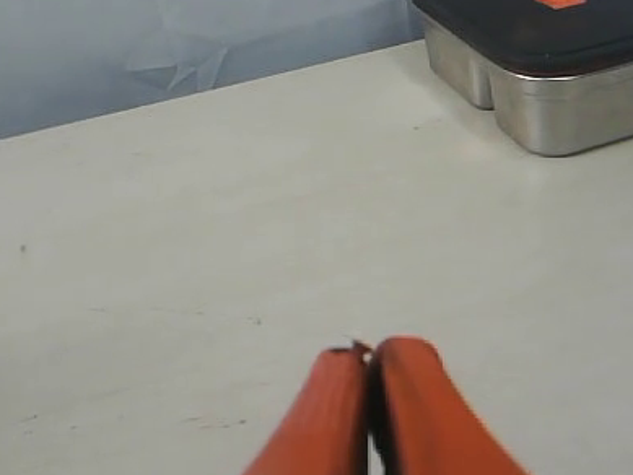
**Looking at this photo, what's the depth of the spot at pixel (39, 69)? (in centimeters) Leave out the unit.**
68.6

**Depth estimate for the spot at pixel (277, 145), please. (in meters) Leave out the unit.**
0.569

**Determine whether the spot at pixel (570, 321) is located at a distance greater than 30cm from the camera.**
Yes

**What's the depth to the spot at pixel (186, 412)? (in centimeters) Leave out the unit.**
37.2

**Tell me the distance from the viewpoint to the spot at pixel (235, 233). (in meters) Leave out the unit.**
0.484

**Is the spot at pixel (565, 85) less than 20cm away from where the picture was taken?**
No

